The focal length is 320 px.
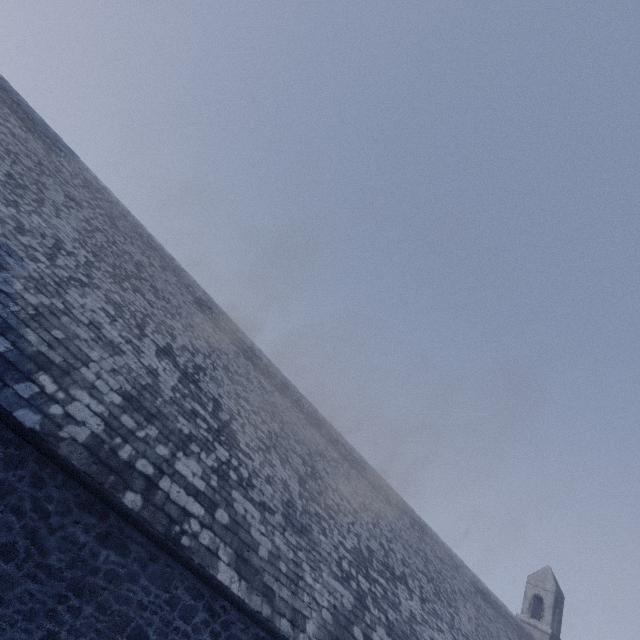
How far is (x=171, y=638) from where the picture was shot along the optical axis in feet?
17.0

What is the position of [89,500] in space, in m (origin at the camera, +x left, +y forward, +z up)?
(3.65, 5.07, -2.86)

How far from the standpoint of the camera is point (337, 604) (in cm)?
753

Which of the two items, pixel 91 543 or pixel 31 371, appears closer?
pixel 91 543

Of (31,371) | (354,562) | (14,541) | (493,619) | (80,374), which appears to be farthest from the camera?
(493,619)

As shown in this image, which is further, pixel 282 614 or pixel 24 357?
pixel 282 614

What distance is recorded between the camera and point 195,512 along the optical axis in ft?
20.0

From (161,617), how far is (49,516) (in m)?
2.42

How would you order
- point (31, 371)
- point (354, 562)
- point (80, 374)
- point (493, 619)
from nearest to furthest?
point (31, 371)
point (80, 374)
point (354, 562)
point (493, 619)

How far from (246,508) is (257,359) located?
6.98 meters

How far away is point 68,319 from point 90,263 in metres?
2.52

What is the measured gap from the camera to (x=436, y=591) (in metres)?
12.4

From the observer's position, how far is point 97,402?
595 cm

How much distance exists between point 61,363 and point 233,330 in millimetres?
7671

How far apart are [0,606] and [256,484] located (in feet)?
15.3

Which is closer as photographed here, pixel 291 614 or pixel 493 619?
pixel 291 614

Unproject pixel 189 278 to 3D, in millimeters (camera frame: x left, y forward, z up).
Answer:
(5349, 13117, 1701)

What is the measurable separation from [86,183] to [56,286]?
6.65m

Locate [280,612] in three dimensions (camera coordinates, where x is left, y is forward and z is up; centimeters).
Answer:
(76, 612, -560)

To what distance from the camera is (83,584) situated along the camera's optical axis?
15.7 feet

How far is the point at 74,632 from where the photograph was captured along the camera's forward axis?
463 centimetres

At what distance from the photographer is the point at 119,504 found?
16.7ft

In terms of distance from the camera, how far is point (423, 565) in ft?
43.1
